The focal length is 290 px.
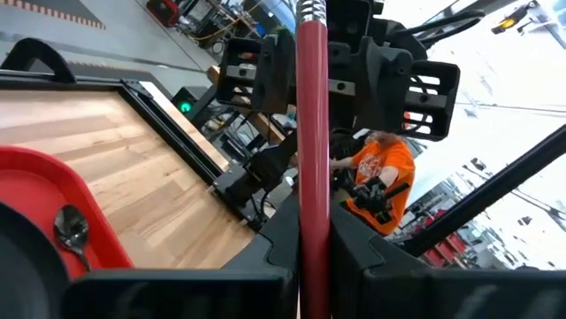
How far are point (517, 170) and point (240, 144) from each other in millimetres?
2363

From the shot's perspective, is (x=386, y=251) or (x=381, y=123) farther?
(x=381, y=123)

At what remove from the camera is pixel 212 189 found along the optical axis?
0.673m

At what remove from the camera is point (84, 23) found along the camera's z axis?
278.6 centimetres

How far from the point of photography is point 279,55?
176 mm

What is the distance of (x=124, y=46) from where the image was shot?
10.117 feet

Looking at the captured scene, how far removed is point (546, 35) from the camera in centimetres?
263.0

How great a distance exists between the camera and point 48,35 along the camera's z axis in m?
2.203

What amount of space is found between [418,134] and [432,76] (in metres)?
0.050

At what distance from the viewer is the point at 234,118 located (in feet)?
9.004

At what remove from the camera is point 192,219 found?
1.803 feet

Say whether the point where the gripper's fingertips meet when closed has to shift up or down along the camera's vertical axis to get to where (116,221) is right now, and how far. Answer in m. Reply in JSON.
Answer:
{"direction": "down", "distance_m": 0.067}

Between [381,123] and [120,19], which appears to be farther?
[120,19]

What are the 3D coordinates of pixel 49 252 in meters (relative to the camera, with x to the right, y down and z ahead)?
(-0.232, 0.090, 0.279)

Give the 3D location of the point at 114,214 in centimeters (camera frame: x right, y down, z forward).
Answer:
(-25.2, 7.8, 42.1)

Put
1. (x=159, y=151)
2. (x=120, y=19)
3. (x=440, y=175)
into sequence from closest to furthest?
(x=159, y=151) → (x=120, y=19) → (x=440, y=175)

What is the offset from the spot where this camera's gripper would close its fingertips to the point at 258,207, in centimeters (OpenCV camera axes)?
(-7.4, 9.4, 59.7)

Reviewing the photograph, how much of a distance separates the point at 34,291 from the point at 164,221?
230 mm

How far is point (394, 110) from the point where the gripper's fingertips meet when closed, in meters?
0.131

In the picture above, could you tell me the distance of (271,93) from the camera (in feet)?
0.667

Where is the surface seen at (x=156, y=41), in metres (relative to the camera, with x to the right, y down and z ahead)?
(-1.797, -1.694, 3.997)

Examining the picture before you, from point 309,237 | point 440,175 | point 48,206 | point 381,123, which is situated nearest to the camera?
point 309,237

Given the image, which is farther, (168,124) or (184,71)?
(184,71)

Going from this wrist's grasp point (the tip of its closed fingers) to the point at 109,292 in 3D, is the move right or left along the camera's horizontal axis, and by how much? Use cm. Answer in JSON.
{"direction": "left", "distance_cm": 3.2}

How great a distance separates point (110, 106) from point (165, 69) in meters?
3.265

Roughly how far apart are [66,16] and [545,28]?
14.422 ft

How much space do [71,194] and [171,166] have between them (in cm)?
25.5
